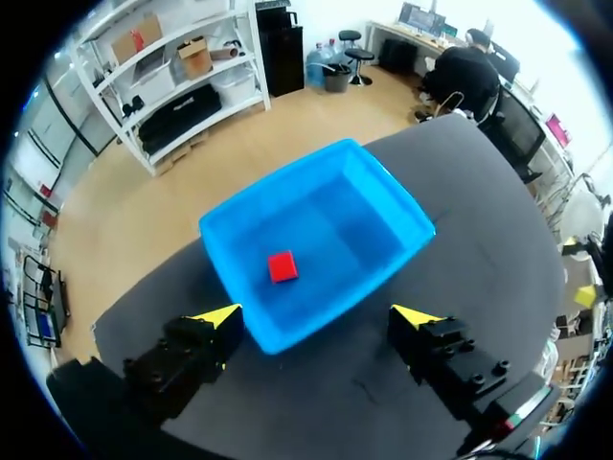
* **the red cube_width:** 31 millimeters
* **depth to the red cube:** 225 millimeters
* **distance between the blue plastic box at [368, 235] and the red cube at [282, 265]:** 126 millimeters
